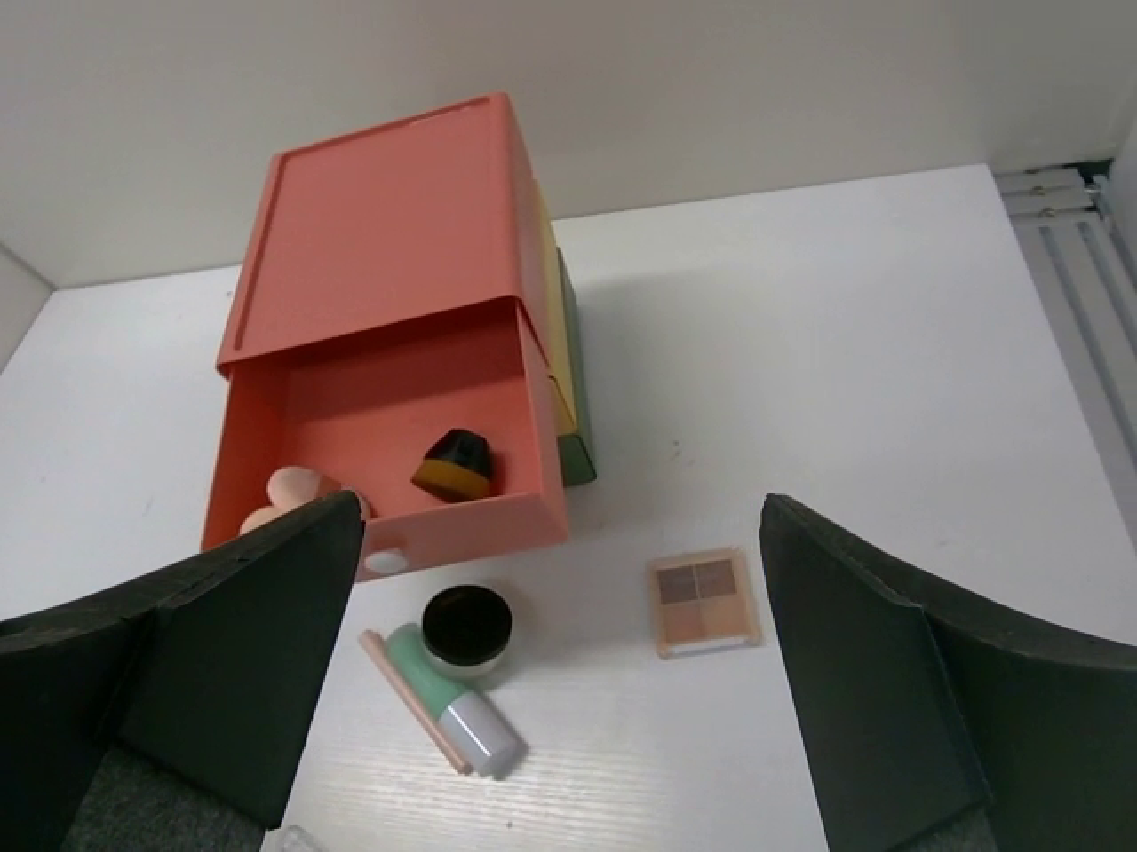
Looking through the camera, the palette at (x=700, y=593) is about 48.1 cm away.
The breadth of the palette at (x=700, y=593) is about 6.6 cm.
